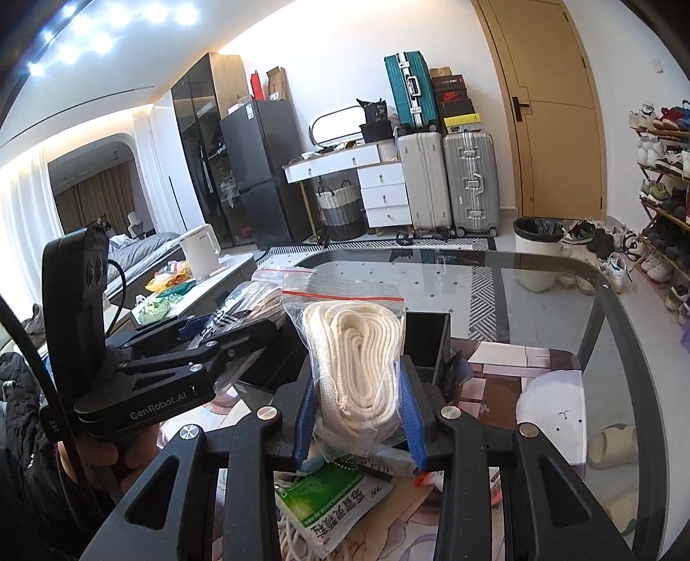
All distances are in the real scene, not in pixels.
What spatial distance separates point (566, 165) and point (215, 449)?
2.554 metres

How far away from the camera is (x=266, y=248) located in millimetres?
2500

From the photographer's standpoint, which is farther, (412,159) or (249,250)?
(249,250)

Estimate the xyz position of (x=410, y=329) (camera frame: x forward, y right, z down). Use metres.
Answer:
(0.236, 0.048, 0.028)

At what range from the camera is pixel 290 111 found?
2.026 m

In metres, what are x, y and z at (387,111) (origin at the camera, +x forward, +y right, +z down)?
(1.550, 0.211, -1.347)

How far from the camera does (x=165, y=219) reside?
2.805 m

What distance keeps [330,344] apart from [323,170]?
6.788 ft

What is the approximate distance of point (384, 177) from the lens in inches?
69.97

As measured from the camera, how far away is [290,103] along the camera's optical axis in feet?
6.575

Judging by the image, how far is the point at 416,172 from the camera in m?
1.647

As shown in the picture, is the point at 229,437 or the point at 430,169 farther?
the point at 430,169

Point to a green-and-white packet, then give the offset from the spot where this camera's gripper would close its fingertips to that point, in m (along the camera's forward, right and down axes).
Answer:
[341,505], offset (0.014, -0.013, 0.107)

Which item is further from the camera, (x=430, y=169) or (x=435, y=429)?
(x=430, y=169)

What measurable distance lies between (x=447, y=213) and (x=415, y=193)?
10.35 inches

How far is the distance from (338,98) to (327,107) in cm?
14.9

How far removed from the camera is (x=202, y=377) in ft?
0.355

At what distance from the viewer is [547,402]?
0.193 metres

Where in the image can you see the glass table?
(561,302)

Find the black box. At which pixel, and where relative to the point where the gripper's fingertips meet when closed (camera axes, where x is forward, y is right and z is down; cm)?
[425, 341], offset (10.3, 6.0, 0.2)
